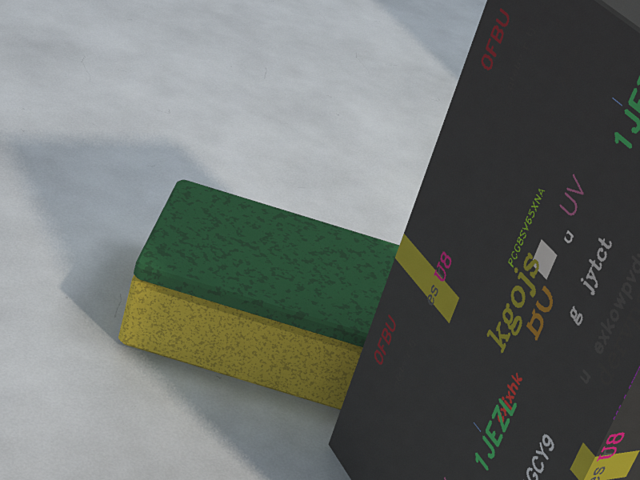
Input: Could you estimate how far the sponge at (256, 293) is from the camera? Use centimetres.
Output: Roughly 43.0 centimeters.
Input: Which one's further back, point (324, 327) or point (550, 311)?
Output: Point (324, 327).
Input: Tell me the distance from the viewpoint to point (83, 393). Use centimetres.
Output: Roughly 41.6 centimeters.
